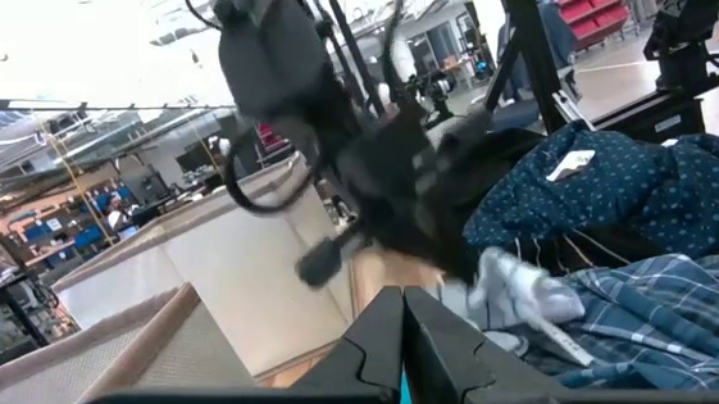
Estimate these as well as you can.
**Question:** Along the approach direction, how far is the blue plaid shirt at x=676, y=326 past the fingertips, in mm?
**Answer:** 108 millimetres

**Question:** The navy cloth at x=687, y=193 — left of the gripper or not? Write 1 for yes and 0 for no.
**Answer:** 0

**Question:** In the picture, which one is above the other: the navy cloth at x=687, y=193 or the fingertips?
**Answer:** the navy cloth at x=687, y=193

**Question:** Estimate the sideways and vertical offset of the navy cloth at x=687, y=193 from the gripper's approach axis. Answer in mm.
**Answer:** 262 millimetres right and 31 millimetres down

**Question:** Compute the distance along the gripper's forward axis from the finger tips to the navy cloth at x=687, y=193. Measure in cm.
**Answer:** 24.5 centimetres

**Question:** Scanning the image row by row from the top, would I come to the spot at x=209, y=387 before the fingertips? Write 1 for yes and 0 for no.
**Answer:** 0

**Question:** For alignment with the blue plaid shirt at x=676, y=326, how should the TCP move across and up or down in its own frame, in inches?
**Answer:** 6.6 inches right and 2.9 inches down

